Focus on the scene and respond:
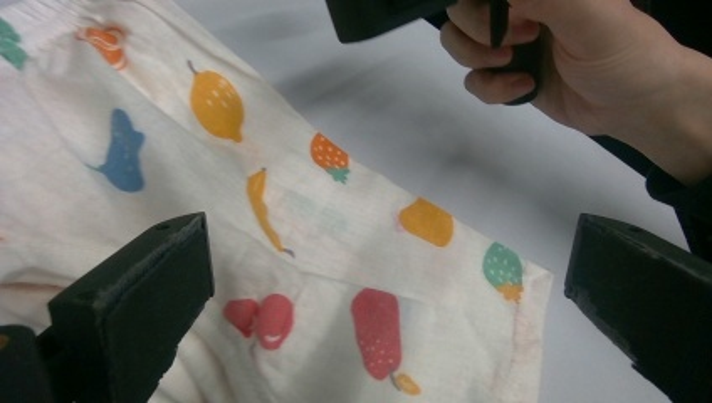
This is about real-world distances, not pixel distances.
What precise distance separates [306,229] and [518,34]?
0.132 m

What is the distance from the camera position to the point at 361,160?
20.6 cm

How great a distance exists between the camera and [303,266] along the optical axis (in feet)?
0.474

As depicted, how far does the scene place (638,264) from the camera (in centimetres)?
7.3

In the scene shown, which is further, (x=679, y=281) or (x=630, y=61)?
(x=630, y=61)

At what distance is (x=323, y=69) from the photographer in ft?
0.803

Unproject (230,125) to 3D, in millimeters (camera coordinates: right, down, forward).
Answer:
(-59, -36, 170)

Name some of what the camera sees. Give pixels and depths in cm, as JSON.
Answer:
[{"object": "printed cloth", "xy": [336, 244], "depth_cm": 16.1}]

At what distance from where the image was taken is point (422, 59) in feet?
1.017

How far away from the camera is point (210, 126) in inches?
6.41

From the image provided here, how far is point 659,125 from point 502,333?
0.440 feet

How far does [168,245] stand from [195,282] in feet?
0.042

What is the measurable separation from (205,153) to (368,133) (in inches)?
4.38

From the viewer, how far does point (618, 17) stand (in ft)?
0.470

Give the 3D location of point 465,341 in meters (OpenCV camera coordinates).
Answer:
(0.049, 0.062, 0.161)

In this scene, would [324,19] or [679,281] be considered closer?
[679,281]

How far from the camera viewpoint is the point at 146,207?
0.118 m

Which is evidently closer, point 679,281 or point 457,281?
point 679,281
